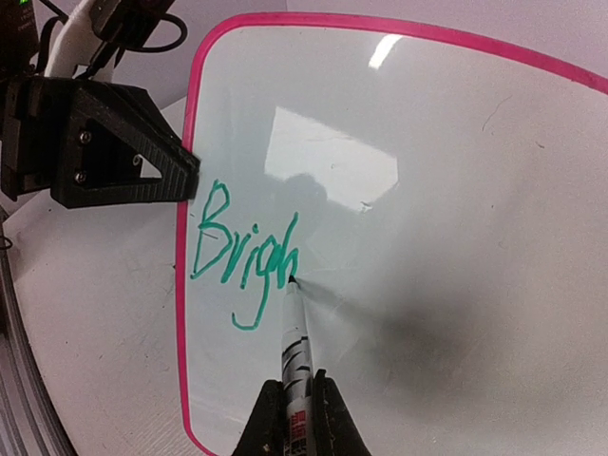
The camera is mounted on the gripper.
Operator: For this image, determine the depth of the surface at [97, 94]. Report lengths in centimetres. Number only.
Robot: 12.7
Operator: Depth estimate for the surface at [283, 270], please. Report lengths in centimetres. Number only.
Robot: 13.8
Operator: What's the range from the camera to the surface at [401, 394] in centimetres? Number only.
Robot: 13.2
Operator: Estimate depth: the surface at [458, 121]. Report lengths in centimetres. Number only.
Robot: 9.7
Operator: Is the surface at [487, 129] further back in the scene than the surface at [292, 231]? Reply YES or NO.
Robot: NO
Operator: How far does the surface at [283, 270] sit from the surface at [292, 231] in centimetres? Number only.
Robot: 1.8
Operator: Give the 3D distance separating the surface at [414, 272] and the surface at [458, 121]. Report lengths in centimetres. Number only.
Robot: 5.7
